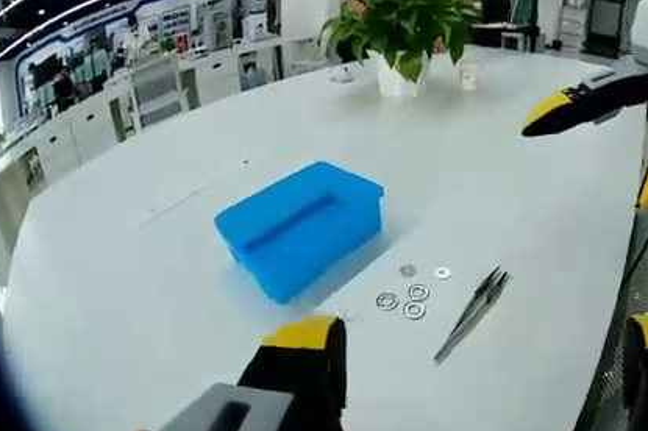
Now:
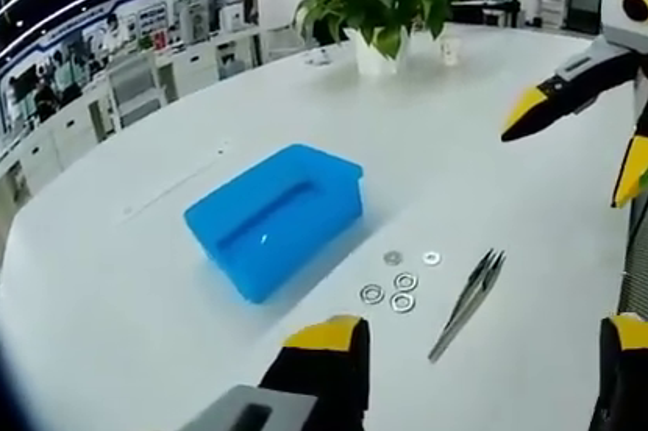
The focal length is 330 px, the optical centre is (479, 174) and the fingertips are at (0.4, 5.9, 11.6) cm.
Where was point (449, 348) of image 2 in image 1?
[452, 353]
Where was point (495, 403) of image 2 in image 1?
[490, 405]
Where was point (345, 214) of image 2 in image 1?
[366, 229]
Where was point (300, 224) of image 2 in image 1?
[323, 235]
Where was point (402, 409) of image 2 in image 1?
[404, 410]
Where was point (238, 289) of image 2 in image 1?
[263, 290]
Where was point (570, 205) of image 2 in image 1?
[576, 228]
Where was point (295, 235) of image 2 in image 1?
[319, 244]
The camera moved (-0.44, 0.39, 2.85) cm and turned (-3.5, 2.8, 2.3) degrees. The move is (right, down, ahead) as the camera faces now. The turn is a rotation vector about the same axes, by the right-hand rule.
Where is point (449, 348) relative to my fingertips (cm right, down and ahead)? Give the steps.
In image 1: (452, 353)
Lens distortion: too large to triangulate
Estimated depth ≈ 20.8 cm
Right of the camera ≈ -2.1 cm
Down from the camera ≈ 12.2 cm
Offset = (right, down, depth) - fingertips = (-2.1, 12.2, 20.8) - (0.4, 5.9, 11.6) = (-2.5, 6.3, 9.2) cm
Is that point where the fingertips would close? no
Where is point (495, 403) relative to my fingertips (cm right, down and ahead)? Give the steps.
In image 1: (490, 405)
Lens distortion: large, but it has little effect on this depth
Without the rotation = (490, 405) rotated by (3.5, -2.8, -2.3) degrees = (482, 376)
Parallax in y = 376 - 403 = -27 px
Pixels from centre = 376 - 174 = 202 px
Depth = (focal length × move down - pixels from centre × move ahead) / parallax = (330 × 0.39 - 202 × 2.85) / (-27) = (128.7 - 575.7) / (-27) = -447 / (-27) = 16.6 cm
Right of the camera ≈ 1.0 cm
Down from the camera ≈ 14.0 cm
Offset = (right, down, depth) - fingertips = (1.0, 14.0, 16.6) - (0.4, 5.9, 11.6) = (0.6, 8.1, 5.0) cm
Is that point where the fingertips would close? no
